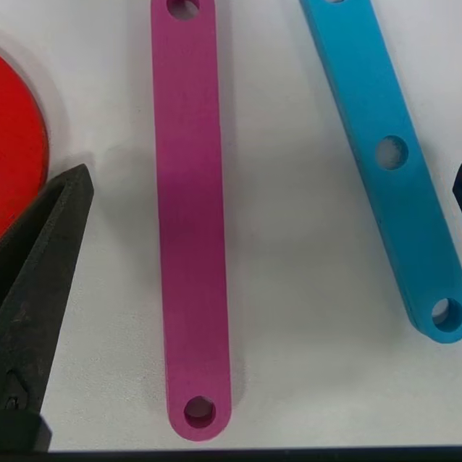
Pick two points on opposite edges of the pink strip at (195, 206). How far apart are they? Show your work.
Real size ≈ 1.7 cm
Opposite edges: (158, 208), (222, 206)
Size in pixels = sqrt((222 - 158)^2 + (208 - 206)^2) = 64 px
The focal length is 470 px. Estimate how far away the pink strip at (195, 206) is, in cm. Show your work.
Depth = focal length * real size / size in pixels = 470 * 1.7 / 64 = 12.5 cm
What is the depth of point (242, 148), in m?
0.137
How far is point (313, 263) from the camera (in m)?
0.139
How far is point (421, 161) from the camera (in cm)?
13.5
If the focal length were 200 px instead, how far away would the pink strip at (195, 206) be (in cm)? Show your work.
Depth = focal length * real size / size in pixels = 200 * 1.7 / 64 = 5.3 cm
